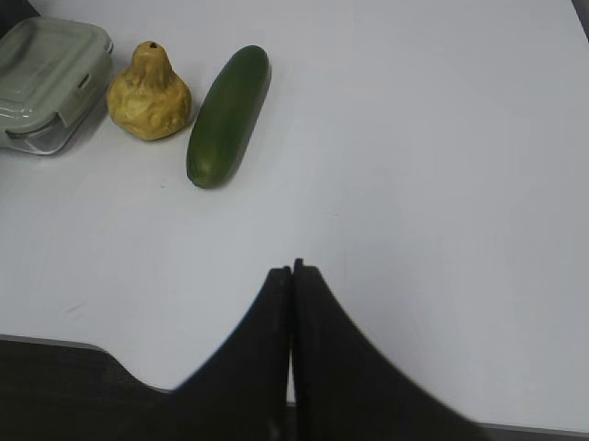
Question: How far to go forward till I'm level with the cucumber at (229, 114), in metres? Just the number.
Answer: 0.31

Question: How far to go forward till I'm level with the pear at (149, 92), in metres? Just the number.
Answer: 0.31

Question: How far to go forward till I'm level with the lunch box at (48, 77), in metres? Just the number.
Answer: 0.32

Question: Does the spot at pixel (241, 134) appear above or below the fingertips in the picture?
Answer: Above

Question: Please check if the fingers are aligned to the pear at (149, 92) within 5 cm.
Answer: No

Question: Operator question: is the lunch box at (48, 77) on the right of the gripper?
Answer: No

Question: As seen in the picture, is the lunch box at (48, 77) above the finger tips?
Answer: Yes

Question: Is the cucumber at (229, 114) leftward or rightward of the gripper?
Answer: left

